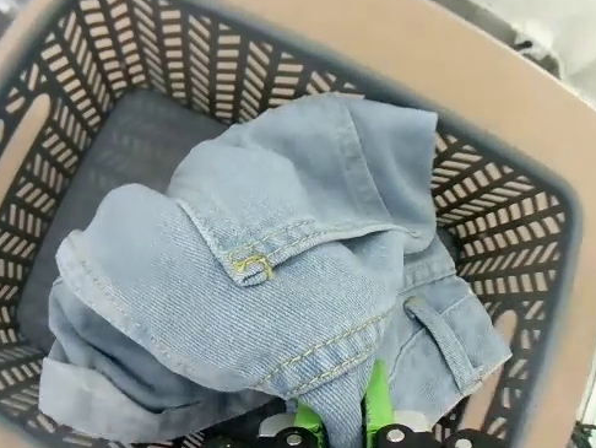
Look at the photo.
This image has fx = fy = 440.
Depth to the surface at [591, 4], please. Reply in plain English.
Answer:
The depth is 102.9 cm.
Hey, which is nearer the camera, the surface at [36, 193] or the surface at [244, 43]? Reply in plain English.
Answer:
The surface at [244, 43] is closer to the camera.
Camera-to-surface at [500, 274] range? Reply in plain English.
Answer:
It's about 25.7 cm away.
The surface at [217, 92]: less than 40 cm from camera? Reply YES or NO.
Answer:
YES.
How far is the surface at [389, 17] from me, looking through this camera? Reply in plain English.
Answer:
Roughly 35.3 cm.
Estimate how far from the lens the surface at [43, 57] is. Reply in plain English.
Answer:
I'd say 19.0 cm.
